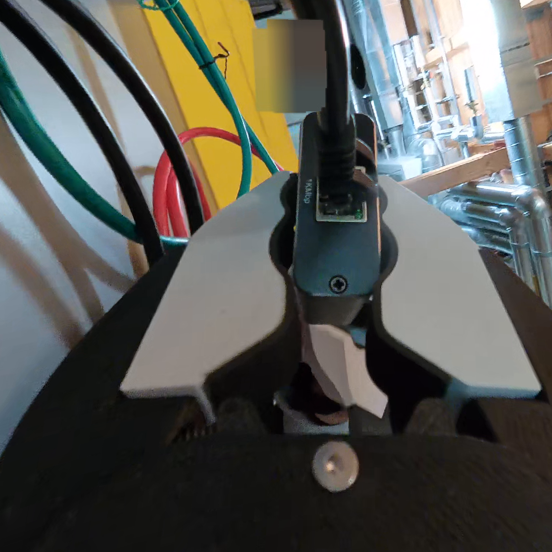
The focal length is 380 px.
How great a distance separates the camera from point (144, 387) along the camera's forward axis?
0.073m

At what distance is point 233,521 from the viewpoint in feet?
0.174

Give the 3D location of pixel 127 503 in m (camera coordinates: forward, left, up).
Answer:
(0.057, 0.017, -0.026)

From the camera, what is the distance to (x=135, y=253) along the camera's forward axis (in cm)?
17.4

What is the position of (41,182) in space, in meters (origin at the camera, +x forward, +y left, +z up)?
(0.120, 0.065, 0.029)

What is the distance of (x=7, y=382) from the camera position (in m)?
0.091

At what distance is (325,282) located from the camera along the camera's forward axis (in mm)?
96

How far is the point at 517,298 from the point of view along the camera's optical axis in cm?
7.3

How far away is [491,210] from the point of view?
2.846m

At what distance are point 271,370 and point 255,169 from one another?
376mm

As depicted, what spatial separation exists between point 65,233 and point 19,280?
0.029 m

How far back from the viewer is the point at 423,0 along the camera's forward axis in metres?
4.013

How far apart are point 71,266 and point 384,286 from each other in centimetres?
9.2

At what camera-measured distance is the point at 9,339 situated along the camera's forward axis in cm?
9.4

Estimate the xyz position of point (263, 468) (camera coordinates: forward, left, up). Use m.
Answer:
(0.056, 0.000, -0.024)
